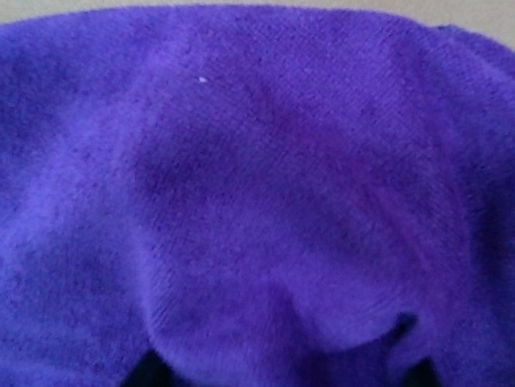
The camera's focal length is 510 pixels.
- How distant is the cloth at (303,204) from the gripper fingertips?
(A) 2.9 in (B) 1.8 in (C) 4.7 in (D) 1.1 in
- (A)
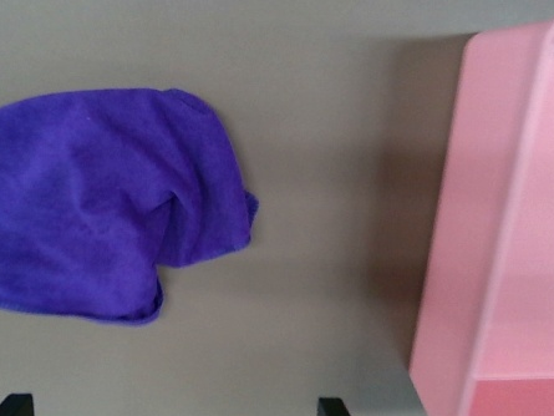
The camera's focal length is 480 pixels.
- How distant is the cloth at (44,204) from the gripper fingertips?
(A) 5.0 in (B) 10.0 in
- (B)
